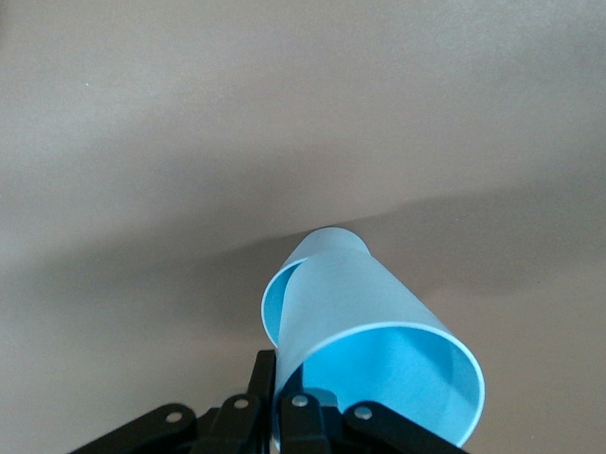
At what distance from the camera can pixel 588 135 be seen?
24.6cm

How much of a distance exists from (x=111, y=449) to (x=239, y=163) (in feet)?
0.726

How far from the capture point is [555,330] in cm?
29.5

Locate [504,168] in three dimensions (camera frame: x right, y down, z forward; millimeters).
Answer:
(140, -40, 262)

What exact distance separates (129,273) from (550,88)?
1.148 feet

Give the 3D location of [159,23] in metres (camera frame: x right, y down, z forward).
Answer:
(-0.099, -0.141, 0.263)

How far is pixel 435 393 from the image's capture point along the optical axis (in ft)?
0.534

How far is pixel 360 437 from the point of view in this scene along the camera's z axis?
0.335ft

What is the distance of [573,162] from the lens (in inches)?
9.96

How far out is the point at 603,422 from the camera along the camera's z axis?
314 millimetres

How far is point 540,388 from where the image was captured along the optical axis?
0.314 metres

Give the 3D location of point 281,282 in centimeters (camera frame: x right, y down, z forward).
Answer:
(-1.4, 3.7, 25.3)

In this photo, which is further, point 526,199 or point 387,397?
point 526,199

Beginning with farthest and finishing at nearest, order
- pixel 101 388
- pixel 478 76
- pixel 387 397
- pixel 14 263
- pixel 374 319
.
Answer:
pixel 101 388
pixel 14 263
pixel 478 76
pixel 387 397
pixel 374 319

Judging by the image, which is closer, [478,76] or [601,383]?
[478,76]

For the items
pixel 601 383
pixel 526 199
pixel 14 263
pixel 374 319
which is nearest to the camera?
pixel 374 319

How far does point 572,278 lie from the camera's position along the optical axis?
0.916 feet

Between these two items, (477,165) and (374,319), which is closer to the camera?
(374,319)

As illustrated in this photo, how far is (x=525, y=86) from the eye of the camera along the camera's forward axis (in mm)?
243

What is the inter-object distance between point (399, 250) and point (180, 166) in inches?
7.14

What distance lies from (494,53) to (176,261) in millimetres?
281

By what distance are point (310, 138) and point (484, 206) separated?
0.441 feet

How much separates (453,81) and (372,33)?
0.202ft
